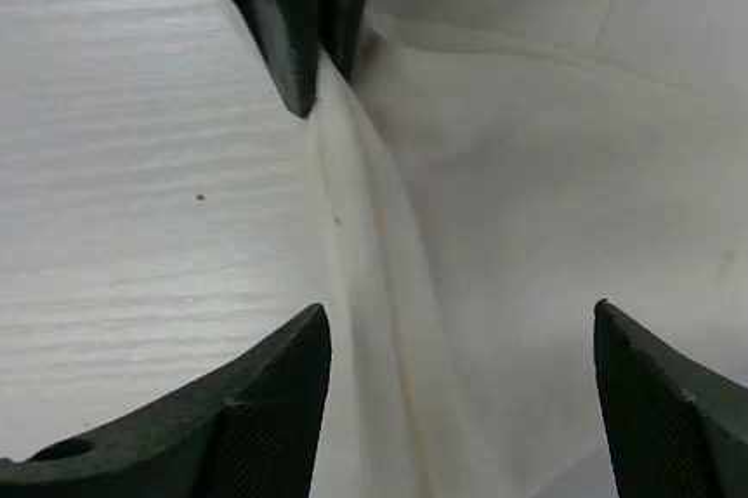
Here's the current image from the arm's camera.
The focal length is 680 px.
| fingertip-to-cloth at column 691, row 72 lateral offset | right by 7.0 cm |
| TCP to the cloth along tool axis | 8.8 cm |
